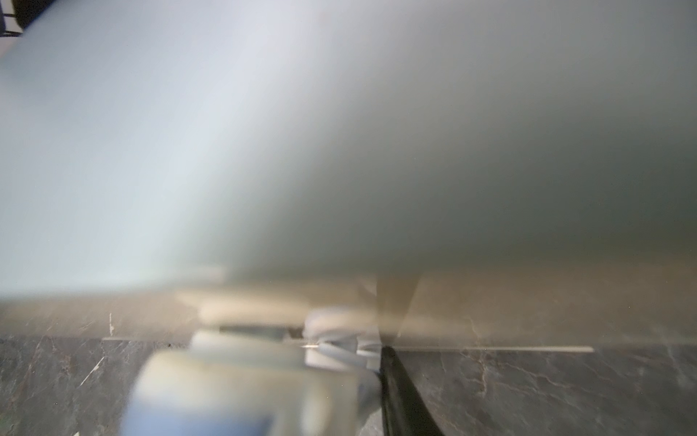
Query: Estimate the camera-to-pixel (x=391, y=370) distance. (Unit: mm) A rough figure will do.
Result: 78
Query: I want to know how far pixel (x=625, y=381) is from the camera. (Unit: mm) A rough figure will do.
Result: 120
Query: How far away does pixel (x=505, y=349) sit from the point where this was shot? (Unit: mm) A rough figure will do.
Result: 138
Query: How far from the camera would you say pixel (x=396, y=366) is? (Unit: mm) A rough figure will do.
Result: 82
